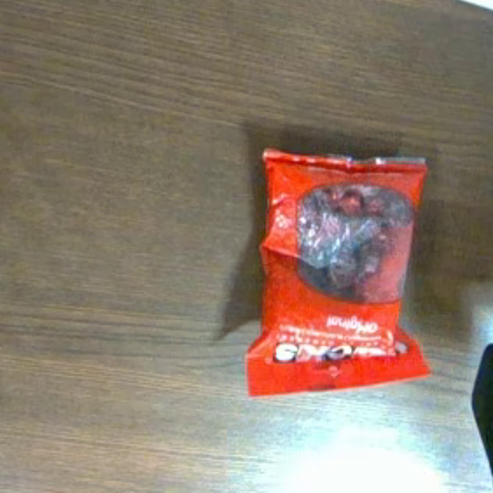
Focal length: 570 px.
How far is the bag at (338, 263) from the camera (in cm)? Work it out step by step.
Real span ≈ 15.0 cm
Edges: (338, 158), (338, 387)
Span in the image = 387 − 158 = 229 px
Depth = focal length × real span / span in the image = 570 × 15.0 / 229 = 37.3 cm
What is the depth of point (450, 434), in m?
0.42
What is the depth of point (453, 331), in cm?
41.3
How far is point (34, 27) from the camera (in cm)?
37.6
